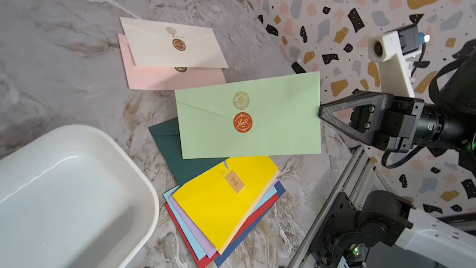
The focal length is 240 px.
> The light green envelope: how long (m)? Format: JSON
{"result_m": 0.191}
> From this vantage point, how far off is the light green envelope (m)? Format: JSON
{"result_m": 0.330}
